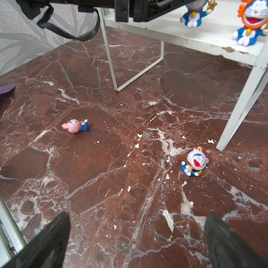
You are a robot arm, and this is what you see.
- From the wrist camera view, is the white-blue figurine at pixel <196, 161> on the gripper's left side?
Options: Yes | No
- No
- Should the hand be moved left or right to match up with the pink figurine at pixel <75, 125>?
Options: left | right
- left
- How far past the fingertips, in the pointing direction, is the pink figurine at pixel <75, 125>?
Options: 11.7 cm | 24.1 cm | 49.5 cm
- 24.1 cm
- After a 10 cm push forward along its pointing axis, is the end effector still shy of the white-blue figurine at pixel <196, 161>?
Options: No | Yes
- Yes
